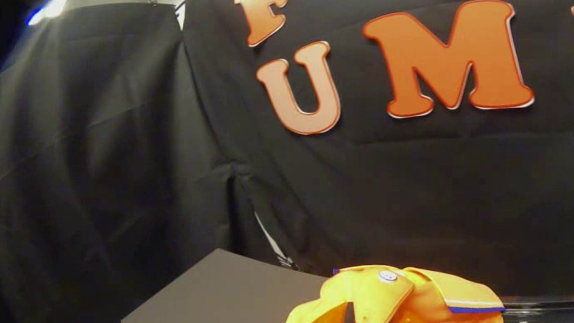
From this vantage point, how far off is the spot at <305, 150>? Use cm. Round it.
The spot at <305, 150> sits about 94 centimeters away.
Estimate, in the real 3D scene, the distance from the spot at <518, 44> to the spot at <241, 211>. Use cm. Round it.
I'd say 129 centimeters.
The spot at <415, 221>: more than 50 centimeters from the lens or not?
yes
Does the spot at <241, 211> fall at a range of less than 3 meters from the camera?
yes
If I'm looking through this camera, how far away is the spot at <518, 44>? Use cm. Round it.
That's 39 centimeters.
